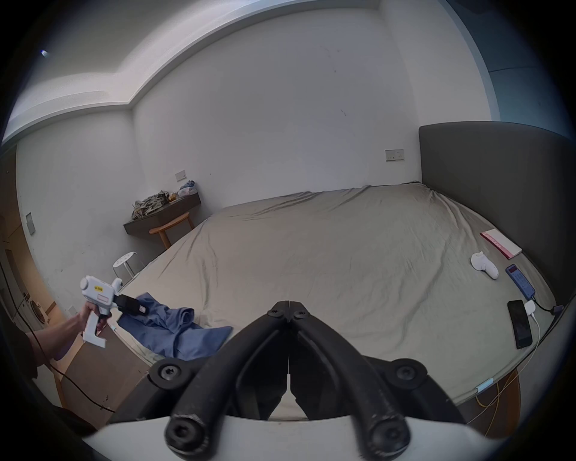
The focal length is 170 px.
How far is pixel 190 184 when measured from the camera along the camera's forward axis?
161.9 centimetres

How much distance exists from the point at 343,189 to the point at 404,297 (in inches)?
45.78

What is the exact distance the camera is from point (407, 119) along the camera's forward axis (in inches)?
39.22

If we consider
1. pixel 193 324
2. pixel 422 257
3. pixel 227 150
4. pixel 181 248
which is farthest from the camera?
pixel 227 150

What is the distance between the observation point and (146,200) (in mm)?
1537

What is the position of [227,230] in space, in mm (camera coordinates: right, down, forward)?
(-406, -6, 1101)

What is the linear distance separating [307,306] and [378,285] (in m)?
0.211

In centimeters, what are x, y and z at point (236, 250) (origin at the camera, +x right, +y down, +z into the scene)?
(-25.2, 9.7, 80.5)

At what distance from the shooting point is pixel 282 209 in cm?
122.6

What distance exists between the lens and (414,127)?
39.77 inches

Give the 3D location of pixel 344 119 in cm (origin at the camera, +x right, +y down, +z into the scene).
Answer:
(45.9, -90.5, 114.6)

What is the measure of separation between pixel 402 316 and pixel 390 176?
132.2 centimetres

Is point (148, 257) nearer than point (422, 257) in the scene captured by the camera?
No

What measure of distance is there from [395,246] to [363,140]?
1047mm

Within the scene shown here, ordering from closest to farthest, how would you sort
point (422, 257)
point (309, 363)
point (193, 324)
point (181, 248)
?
point (309, 363)
point (193, 324)
point (422, 257)
point (181, 248)

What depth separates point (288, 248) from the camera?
2.379ft

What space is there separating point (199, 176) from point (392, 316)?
196.5cm

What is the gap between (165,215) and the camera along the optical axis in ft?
4.299

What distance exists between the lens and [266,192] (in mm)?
1585

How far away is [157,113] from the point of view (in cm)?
134.6

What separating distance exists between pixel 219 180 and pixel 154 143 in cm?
114.5

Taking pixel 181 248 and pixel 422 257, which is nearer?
pixel 422 257

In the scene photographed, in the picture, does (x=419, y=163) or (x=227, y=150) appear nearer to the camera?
(x=419, y=163)
